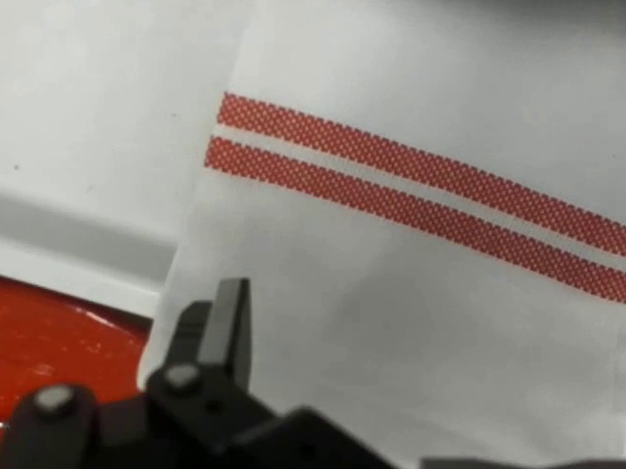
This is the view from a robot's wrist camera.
Which is closer: the point at <218, 408>, the point at <85, 221>? -> point at <218, 408>
If I'm looking through this camera, how far away is the point at <305, 66>, in centimeters? Just the number. -> 20.4
What's the depth to the point at <428, 17>, in centimeters? Just the number. -> 19.8
Looking at this photo, what's the depth of the point at <408, 12>, in centimeters? Just the number. -> 19.9
